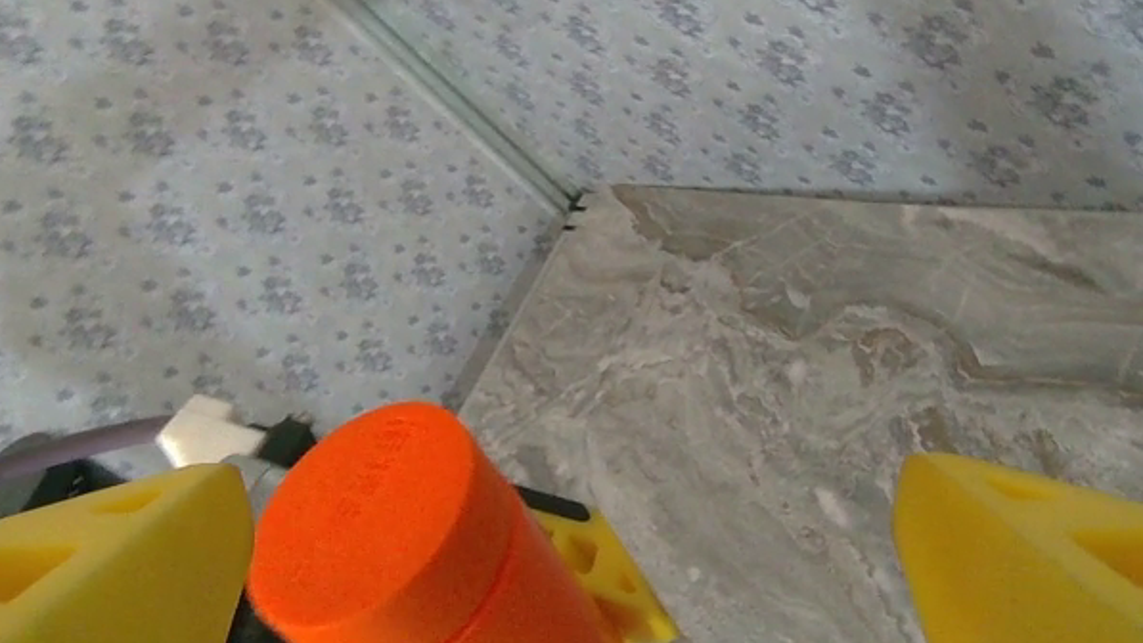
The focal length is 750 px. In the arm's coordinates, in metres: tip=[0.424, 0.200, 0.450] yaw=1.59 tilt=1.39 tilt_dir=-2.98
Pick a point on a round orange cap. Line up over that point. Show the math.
Round orange cap: pixel (380, 508)
Spot straight below the gripper: below the picture
Gap right in the picture ≈ -0.058 m
Gap up in the picture ≈ 0.025 m
Picture right, in the arm's axes = (cos(yaw), sin(yaw)) = (cos(1.59), sin(1.59)) = (-0.019, 1.000)
Picture up, in the arm's axes = (-sin(yaw), cos(yaw)) = (-1.000, -0.019)
Move = gap right × picture right + gap up × picture up = -0.058 × (-0.019, 1.000) + 0.025 × (-1.000, -0.019) = (-0.024, -0.058) m
Target = tip + move = (0.424, 0.200) + (-0.024, -0.058) = (0.400, 0.142) m
Distance to move = √((-0.024)² + (-0.058)²) = 0.063 m
Already lined up (within 0.02 m)? 0.063 ≥ 0.02, so no
